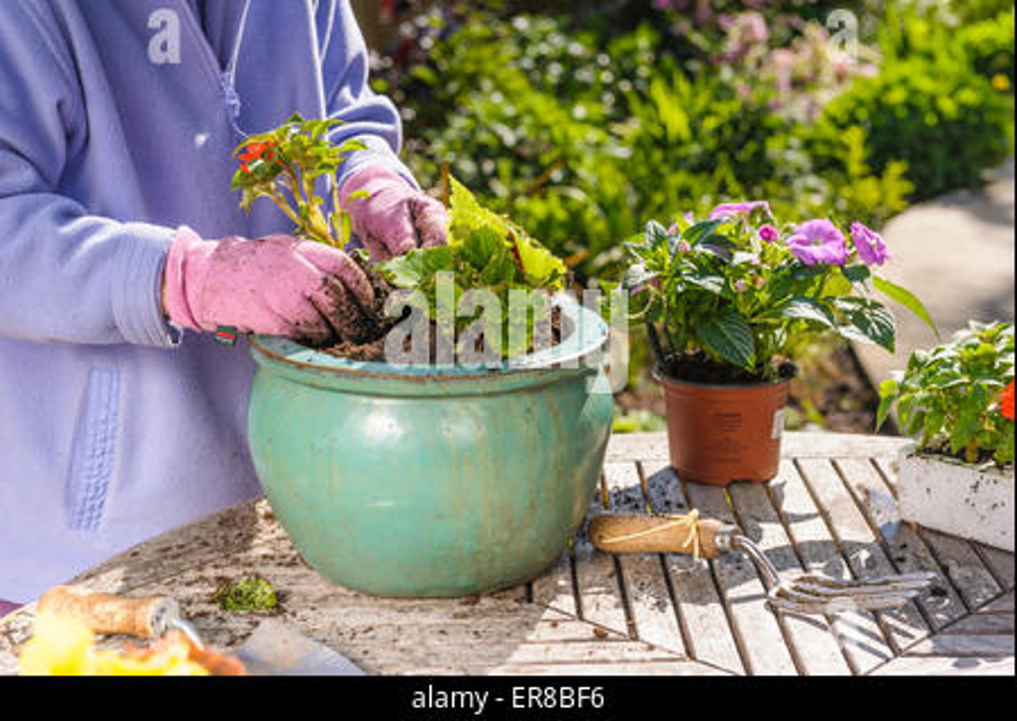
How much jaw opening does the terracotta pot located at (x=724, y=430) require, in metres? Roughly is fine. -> roughly 0.1 m
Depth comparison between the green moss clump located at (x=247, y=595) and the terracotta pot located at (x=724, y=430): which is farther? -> the terracotta pot
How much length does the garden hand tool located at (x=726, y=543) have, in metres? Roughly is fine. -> roughly 0.3 m
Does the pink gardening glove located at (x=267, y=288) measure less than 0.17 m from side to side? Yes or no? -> yes
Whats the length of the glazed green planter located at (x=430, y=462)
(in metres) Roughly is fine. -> roughly 0.3 m
